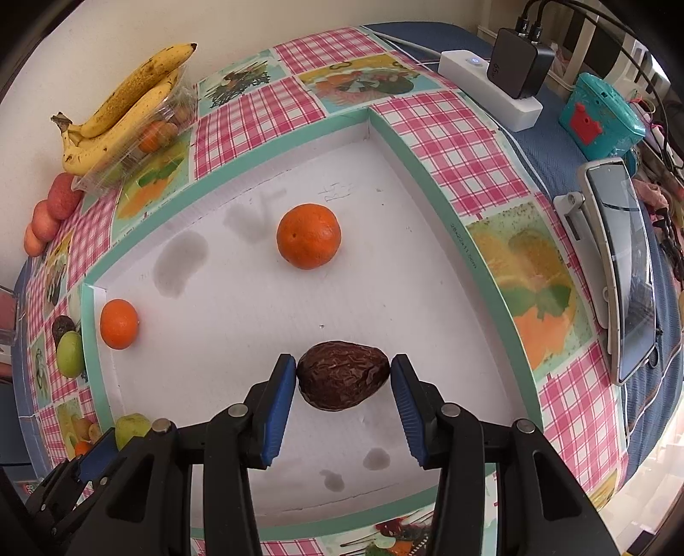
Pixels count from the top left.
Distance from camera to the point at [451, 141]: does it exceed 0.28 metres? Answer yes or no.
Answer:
No
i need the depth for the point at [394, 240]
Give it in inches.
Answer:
6.0 inches
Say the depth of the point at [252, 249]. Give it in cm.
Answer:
16.4 centimetres
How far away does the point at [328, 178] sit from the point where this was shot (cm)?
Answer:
16.8 centimetres
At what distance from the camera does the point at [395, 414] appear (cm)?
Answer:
13.3 centimetres
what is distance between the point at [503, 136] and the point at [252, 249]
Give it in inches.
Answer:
8.7 inches
